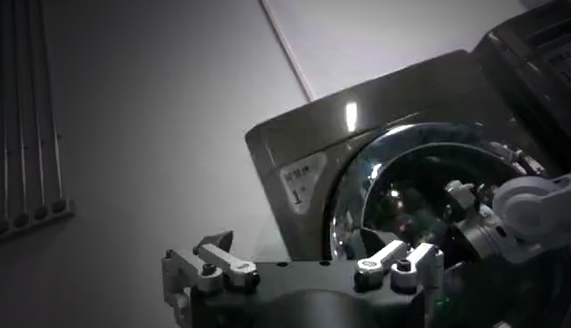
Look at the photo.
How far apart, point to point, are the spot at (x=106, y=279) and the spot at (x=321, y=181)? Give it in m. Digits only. 1.20
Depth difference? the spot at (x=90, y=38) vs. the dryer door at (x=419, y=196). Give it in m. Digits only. 1.22
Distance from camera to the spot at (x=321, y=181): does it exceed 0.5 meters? Yes
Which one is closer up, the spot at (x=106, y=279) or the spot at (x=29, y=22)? spot at (x=106, y=279)
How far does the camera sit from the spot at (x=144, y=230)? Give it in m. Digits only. 1.40
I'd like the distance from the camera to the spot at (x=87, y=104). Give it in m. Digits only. 1.71
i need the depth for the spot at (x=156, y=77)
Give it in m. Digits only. 1.75
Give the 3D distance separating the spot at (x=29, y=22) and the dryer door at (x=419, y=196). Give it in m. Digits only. 2.68
